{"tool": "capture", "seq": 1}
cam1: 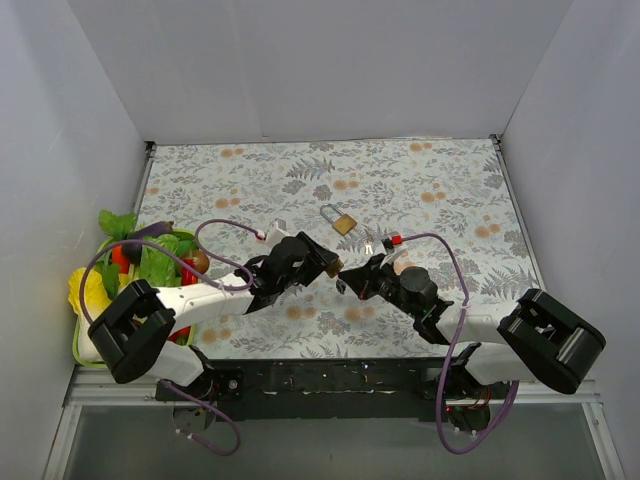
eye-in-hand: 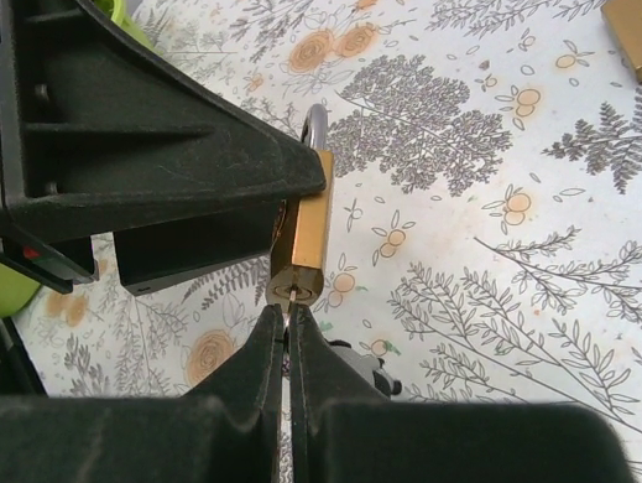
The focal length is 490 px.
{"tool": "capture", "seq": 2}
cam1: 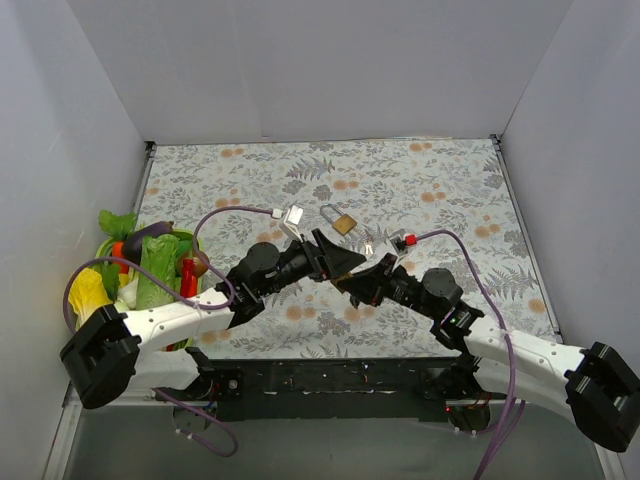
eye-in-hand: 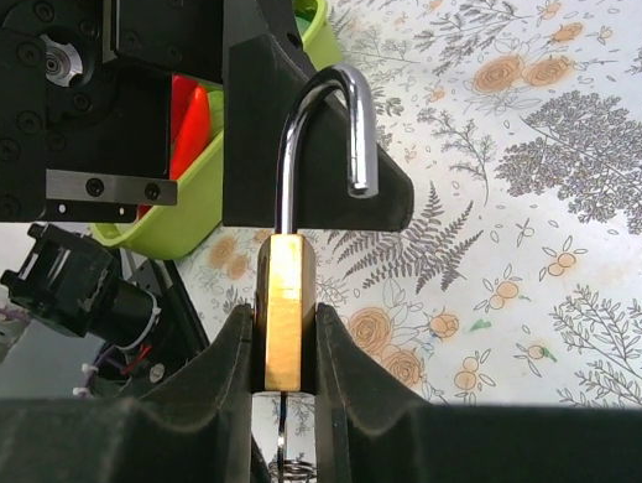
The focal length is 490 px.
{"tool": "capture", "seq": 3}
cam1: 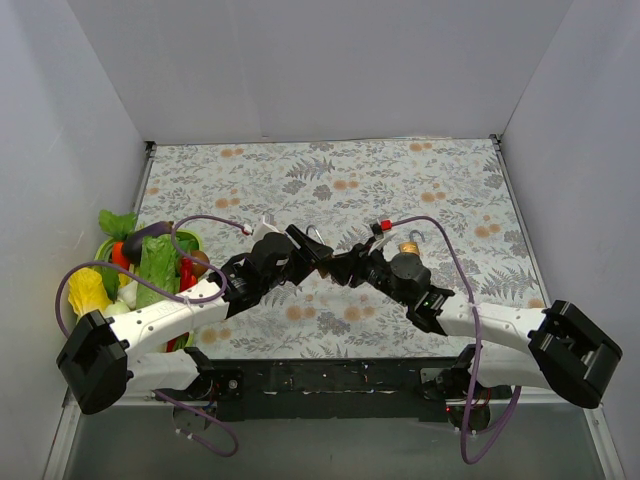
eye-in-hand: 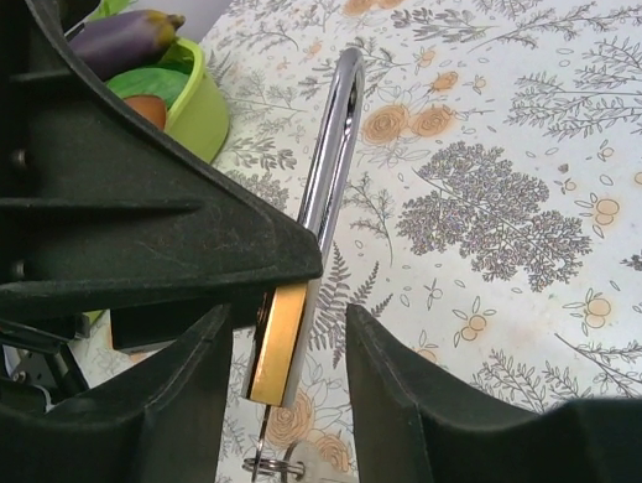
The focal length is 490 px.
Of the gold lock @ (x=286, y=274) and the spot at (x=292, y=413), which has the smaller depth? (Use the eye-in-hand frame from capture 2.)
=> gold lock @ (x=286, y=274)
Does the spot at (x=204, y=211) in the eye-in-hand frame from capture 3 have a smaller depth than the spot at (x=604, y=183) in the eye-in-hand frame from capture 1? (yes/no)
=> Yes.
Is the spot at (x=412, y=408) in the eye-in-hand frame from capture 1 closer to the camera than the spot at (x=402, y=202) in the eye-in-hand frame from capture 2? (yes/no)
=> Yes.
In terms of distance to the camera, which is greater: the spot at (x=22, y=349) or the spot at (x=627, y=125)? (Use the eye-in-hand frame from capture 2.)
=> spot at (x=22, y=349)
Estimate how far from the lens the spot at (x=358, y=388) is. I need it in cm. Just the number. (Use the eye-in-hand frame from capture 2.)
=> 8.5
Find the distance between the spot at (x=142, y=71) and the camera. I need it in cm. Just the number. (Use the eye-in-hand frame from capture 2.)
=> 15.9
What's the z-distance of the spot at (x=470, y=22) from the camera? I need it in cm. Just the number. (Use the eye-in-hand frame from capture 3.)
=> 40.7
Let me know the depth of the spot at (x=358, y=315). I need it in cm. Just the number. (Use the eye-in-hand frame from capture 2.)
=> 35.7
